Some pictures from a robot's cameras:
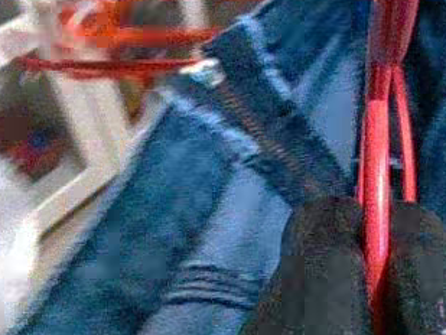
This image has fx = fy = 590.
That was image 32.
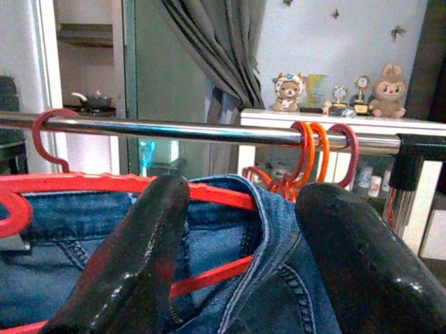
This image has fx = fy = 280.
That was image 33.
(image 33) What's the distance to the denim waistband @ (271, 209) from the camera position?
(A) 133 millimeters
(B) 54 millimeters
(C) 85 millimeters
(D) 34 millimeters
A
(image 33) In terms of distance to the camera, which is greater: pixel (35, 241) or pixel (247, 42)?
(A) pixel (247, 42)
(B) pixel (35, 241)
A
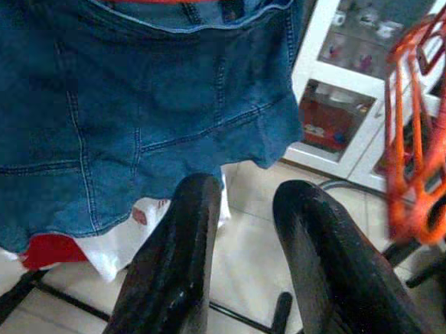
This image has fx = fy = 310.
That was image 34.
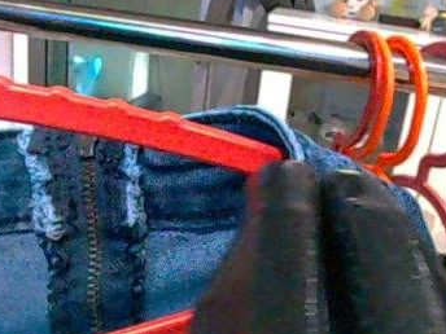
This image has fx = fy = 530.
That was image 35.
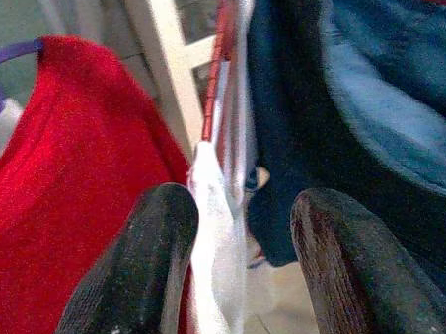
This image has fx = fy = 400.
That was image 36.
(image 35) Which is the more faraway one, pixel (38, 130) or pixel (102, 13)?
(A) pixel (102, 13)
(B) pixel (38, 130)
A
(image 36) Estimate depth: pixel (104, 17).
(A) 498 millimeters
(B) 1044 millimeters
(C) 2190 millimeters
B
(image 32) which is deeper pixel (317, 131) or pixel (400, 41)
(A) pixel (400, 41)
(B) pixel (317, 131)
B
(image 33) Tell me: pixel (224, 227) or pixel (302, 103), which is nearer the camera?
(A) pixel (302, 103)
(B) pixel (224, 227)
B
